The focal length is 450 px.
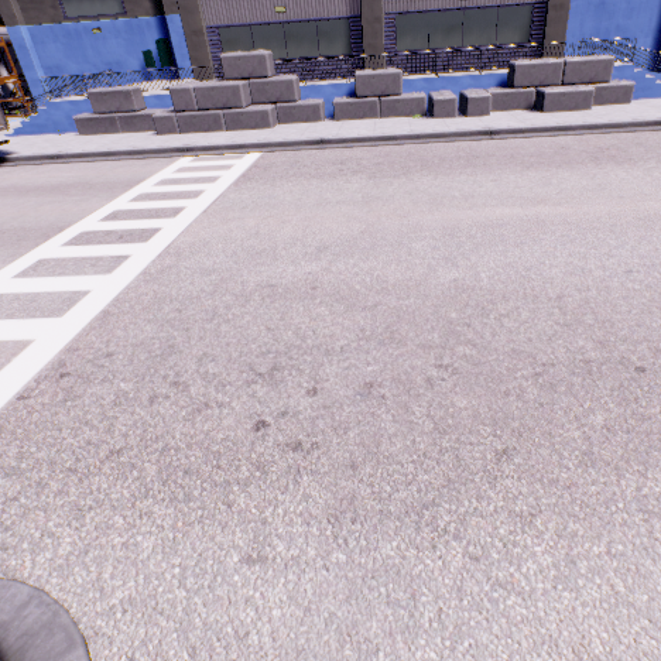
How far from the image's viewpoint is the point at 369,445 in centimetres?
444

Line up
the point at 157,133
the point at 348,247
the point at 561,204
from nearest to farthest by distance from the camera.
the point at 348,247, the point at 561,204, the point at 157,133

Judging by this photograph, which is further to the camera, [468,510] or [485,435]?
[485,435]

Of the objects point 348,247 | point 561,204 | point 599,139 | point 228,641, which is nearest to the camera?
point 228,641

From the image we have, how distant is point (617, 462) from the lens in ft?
12.9

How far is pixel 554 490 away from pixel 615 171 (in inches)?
404

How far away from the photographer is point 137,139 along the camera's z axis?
1867 centimetres

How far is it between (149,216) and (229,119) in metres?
9.65

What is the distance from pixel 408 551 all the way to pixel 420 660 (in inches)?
26.9

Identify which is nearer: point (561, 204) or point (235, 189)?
point (561, 204)

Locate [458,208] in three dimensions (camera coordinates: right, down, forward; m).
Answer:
(2.82, -2.70, 9.49)

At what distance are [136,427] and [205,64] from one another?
2068cm

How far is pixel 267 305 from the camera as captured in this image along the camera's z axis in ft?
22.4

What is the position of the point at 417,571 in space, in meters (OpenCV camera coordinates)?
(0.65, 1.74, 3.44)

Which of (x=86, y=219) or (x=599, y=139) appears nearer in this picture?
(x=86, y=219)

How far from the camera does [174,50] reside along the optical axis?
2720 centimetres

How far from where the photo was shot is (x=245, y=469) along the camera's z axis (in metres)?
4.40

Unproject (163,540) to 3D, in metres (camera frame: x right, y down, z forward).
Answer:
(-1.32, 1.65, 3.93)

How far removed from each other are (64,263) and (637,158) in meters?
14.1

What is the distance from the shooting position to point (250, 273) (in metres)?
7.81

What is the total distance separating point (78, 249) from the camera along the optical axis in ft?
31.2

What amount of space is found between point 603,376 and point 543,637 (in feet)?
9.34

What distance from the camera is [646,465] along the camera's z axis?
3.87 meters
